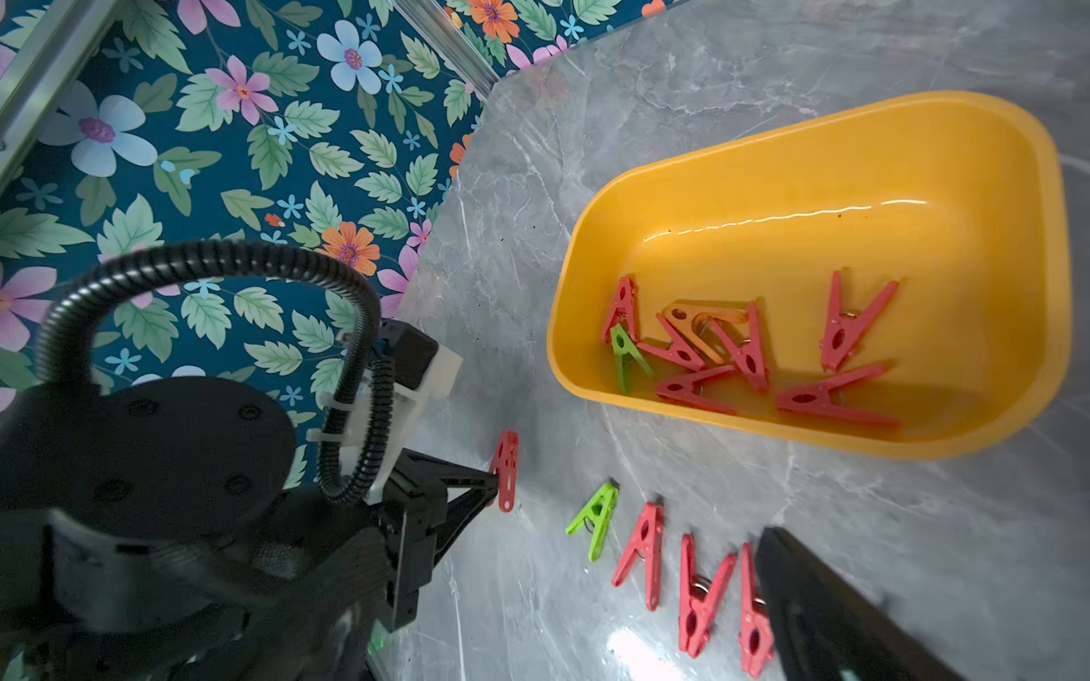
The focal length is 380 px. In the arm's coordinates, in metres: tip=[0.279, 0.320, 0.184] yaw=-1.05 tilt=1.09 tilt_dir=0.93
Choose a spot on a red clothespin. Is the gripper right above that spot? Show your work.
Red clothespin: pixel (506, 468)
Spot straight below the gripper: (750, 552)
Offset right in the picture ≈ -0.147 m
Offset up in the picture ≈ 0.050 m
Picture right, in the arm's axes = (cos(yaw), sin(yaw)) = (cos(-1.05), sin(-1.05)) = (0.498, -0.867)
Picture up, in the arm's axes = (-sin(yaw), cos(yaw)) = (0.867, 0.498)
Move = offset right × picture right + offset up × picture up = -0.147 × (0.498, -0.867) + 0.050 × (0.867, 0.498) = (-0.030, 0.152) m
Target = tip + move = (0.279, 0.320) + (-0.030, 0.152) = (0.249, 0.472) m
Length of the move = √((-0.030)² + 0.152²) = 0.155 m
Lined up (within 0.02 m)? 0.155 ≥ 0.02, so no
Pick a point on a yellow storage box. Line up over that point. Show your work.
Yellow storage box: pixel (826, 125)
Spot straight below the gripper: (750, 552)
Offset right in the picture ≈ 0.097 m
Offset up in the picture ≈ 0.192 m
Picture right, in the arm's axes = (cos(yaw), sin(yaw)) = (cos(-1.05), sin(-1.05)) = (0.498, -0.867)
Picture up, in the arm's axes = (-sin(yaw), cos(yaw)) = (0.867, 0.498)
Move = offset right × picture right + offset up × picture up = 0.097 × (0.498, -0.867) + 0.192 × (0.867, 0.498) = (0.215, 0.012) m
Target = tip + move = (0.279, 0.320) + (0.215, 0.012) = (0.494, 0.332) m
Length of the move = √(0.215² + 0.012²) = 0.215 m
Lined up to begin with (within 0.02 m)? 0.215 ≥ 0.02, so no
